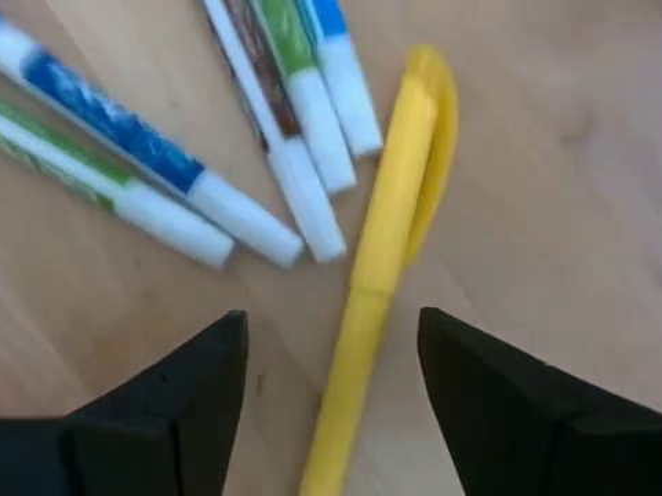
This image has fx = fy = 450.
| L/R offset from the gripper to the yellow pen at pixel (374, 298) | Right by 1.0 centimeters. |
| the yellow pen at pixel (374, 298) vertical alignment error from the tool axis, hand camera | Up by 0.7 centimeters. |
